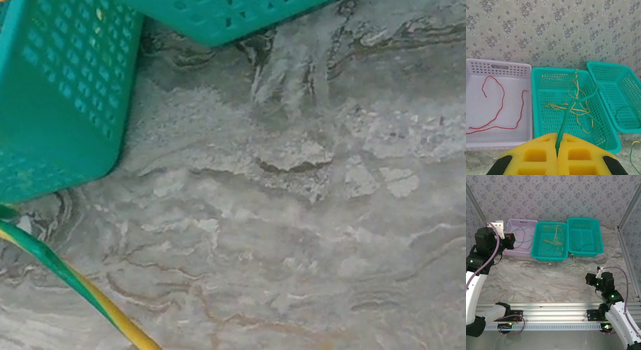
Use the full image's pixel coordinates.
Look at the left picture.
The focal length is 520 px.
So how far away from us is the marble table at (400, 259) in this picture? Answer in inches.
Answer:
7.7
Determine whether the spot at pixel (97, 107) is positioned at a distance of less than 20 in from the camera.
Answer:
Yes
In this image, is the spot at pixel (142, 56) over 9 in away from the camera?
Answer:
Yes
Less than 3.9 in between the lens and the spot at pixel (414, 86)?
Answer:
No
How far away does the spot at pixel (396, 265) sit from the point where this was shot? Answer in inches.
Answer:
7.7
